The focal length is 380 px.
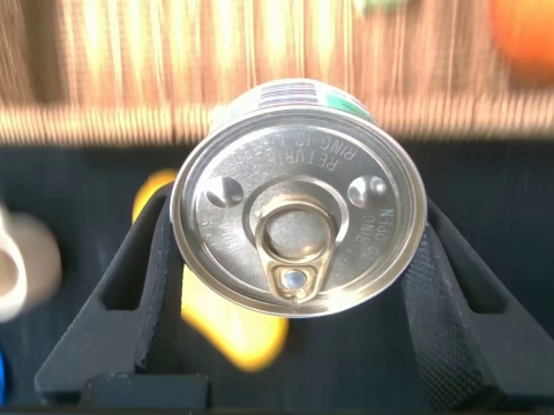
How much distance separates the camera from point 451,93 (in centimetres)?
21.4

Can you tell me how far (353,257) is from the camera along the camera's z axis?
0.11m

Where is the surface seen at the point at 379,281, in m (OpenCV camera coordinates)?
(0.031, 0.023, 0.117)

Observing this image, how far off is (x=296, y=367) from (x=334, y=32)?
21.2cm

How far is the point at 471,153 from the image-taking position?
0.22 meters

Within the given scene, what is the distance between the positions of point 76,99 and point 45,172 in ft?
0.19

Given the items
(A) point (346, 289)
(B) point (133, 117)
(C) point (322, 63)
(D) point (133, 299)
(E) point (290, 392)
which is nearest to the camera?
(D) point (133, 299)

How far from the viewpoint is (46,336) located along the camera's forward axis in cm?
27.3

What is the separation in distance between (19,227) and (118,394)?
0.23 meters

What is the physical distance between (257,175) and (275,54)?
145mm

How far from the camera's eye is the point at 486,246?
225 millimetres

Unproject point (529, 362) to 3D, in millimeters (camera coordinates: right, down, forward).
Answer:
(51, 31, 77)

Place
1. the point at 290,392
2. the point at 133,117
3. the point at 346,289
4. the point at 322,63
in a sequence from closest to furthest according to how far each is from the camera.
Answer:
the point at 346,289
the point at 133,117
the point at 322,63
the point at 290,392

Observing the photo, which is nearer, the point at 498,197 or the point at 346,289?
the point at 346,289

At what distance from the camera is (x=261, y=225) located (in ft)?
0.34

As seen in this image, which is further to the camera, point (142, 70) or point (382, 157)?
point (142, 70)

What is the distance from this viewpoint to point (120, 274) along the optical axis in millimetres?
96

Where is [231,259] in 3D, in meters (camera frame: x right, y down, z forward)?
(-0.014, 0.016, 0.114)

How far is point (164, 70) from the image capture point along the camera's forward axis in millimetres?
230

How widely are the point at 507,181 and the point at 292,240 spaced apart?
171mm

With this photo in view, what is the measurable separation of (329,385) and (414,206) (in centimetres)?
18.9

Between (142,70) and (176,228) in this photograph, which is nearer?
(176,228)

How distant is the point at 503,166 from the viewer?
21.8cm
